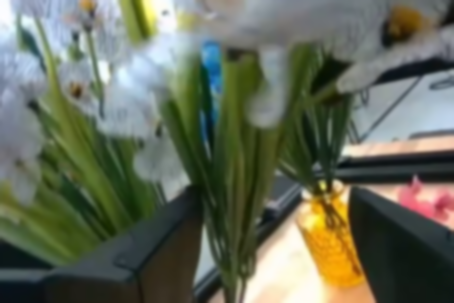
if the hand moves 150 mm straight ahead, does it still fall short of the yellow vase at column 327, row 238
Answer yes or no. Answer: yes
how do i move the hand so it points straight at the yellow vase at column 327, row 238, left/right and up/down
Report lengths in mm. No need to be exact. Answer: Correction is 71 mm right and 152 mm down.
